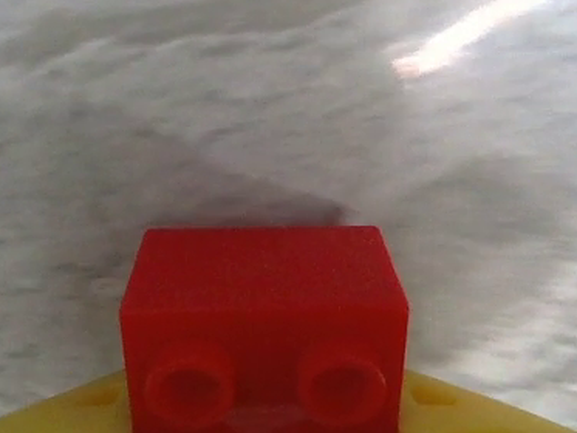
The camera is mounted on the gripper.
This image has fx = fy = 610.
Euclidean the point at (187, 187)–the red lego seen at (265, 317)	0.025 m
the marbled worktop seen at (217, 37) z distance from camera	0.072 m
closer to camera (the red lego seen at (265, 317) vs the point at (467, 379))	the red lego seen at (265, 317)
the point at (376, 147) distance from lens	0.082 m
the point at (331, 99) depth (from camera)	0.078 m
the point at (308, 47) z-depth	0.074 m
